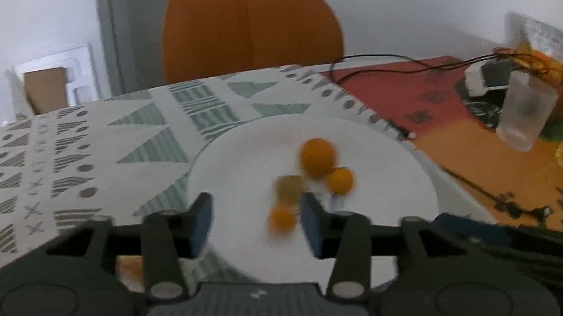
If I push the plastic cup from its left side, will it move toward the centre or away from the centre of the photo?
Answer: away from the centre
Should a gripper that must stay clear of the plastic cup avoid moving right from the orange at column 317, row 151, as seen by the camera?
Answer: yes
